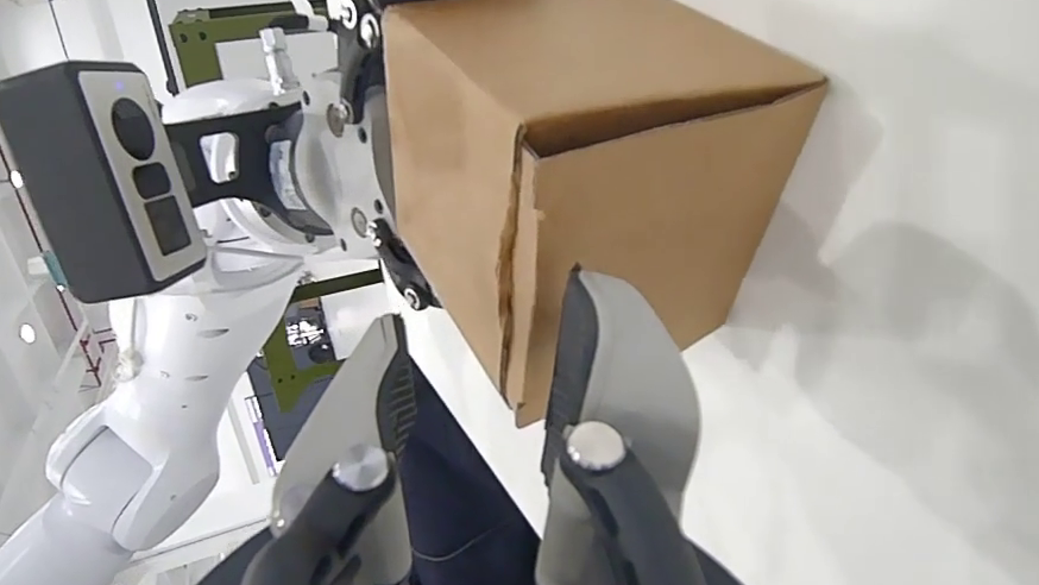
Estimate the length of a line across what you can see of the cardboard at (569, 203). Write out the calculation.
Actual size ≈ 11.1 cm
Edges: (396, 216), (782, 188)
Apparent size = √((782 - 396)² + (216 - 188)²) = 387 px
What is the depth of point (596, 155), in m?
0.108
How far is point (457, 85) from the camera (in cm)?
12.2
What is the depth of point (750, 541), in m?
0.199
